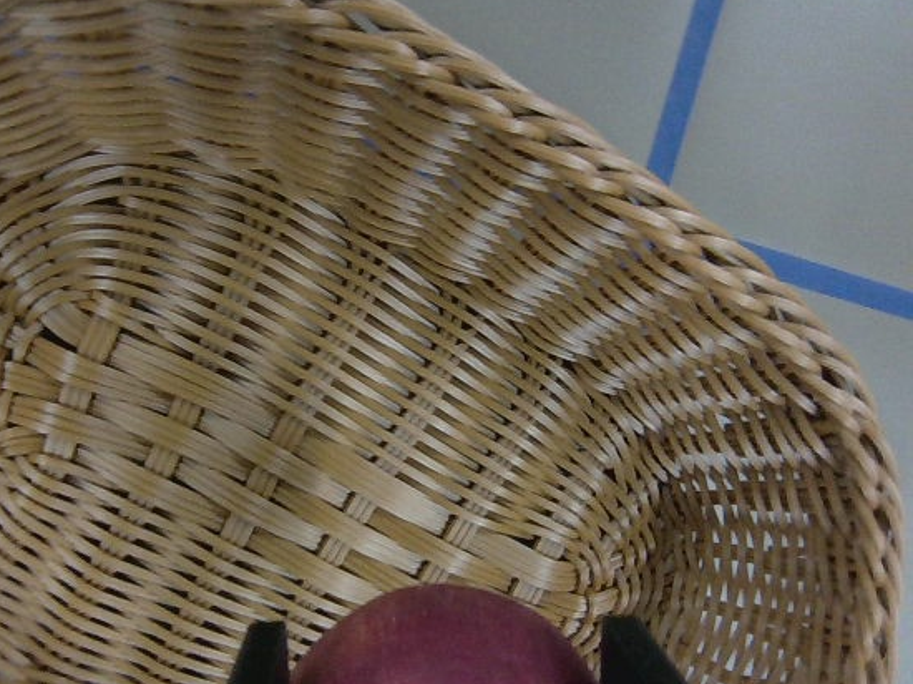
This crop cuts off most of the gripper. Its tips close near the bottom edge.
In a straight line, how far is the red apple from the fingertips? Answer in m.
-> 0.027 m
